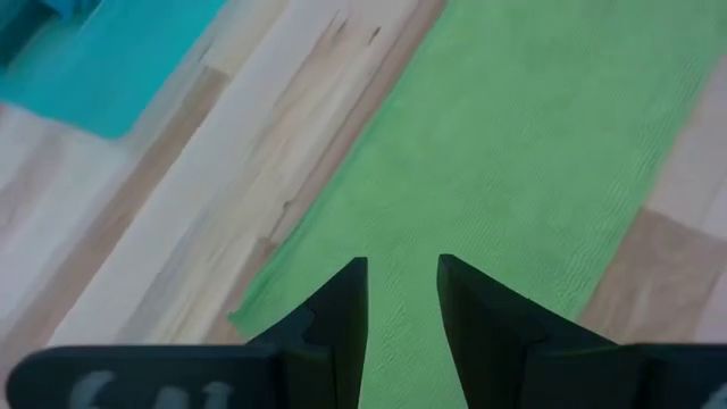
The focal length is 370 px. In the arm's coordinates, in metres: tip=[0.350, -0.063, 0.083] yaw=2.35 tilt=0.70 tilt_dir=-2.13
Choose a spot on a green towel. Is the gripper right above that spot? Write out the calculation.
Green towel: at (495, 174)
Spot straight below the gripper: (420, 299)
Error right in the image ≈ 0.047 m
Error up in the image ≈ 0.069 m
Image right, in the arm's axes = (cos(yaw), sin(yaw)) = (cos(2.35), sin(2.35)) = (-0.703, 0.711)
Image up, in the arm's axes = (-sin(yaw), cos(yaw)) = (-0.711, -0.703)
Move = error right × image right + error up × image up = 0.047 × (-0.703, 0.711) + 0.069 × (-0.711, -0.703) = (-0.082, -0.015) m
Goal = tip + move = (0.350, -0.063) + (-0.082, -0.015) = (0.268, -0.078) m
Distance to move = √((-0.082)² + (-0.015)²) = 0.083 m
Lined up (within 0.02 m)? 0.083 ≥ 0.02, so no
